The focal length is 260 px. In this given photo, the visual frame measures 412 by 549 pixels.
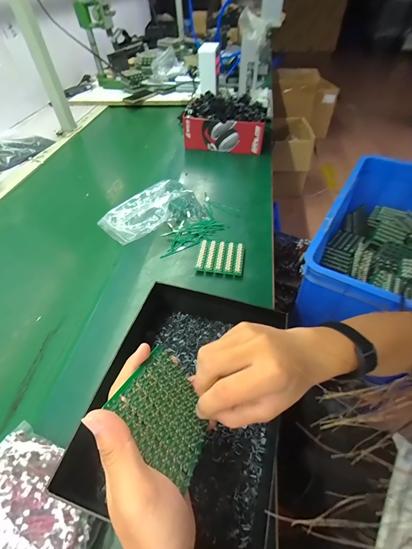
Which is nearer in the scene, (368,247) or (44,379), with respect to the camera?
(44,379)

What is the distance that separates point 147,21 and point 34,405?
2838 mm

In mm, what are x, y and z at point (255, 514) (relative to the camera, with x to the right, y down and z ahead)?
(47, 228, 249)

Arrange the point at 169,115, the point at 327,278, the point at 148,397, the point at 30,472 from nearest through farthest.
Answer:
1. the point at 148,397
2. the point at 30,472
3. the point at 327,278
4. the point at 169,115

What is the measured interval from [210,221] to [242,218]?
0.073m

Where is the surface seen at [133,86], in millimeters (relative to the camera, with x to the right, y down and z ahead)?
(-329, -858, 1194)

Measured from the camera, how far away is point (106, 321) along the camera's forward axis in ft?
1.374

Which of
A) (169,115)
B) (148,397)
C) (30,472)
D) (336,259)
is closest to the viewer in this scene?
(148,397)

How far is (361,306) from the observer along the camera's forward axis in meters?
0.567

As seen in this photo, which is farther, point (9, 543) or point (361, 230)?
point (361, 230)

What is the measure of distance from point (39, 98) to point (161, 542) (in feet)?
4.882

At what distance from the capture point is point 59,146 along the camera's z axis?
882 millimetres

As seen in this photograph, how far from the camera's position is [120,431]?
0.537 ft

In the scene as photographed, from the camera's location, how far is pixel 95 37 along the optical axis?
1184mm

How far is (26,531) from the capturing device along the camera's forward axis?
0.229m

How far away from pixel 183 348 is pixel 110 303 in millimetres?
173

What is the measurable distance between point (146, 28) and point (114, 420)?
2.911 metres

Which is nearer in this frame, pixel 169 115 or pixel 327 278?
pixel 327 278

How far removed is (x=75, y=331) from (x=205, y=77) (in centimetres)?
89.8

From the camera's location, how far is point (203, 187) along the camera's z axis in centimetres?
69.3

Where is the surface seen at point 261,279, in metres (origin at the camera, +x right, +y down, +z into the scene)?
(0.103, 0.009, 0.486)

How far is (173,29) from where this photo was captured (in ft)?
7.146

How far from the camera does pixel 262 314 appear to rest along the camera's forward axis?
33.7 cm
